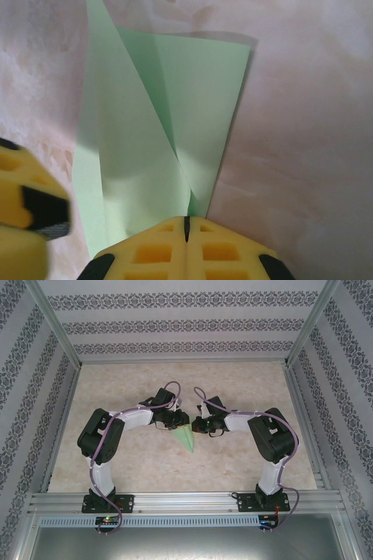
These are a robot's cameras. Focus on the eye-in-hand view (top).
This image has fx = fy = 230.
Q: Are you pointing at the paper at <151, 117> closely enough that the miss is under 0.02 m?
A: No.
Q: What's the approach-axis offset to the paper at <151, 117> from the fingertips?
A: About 0.030 m.
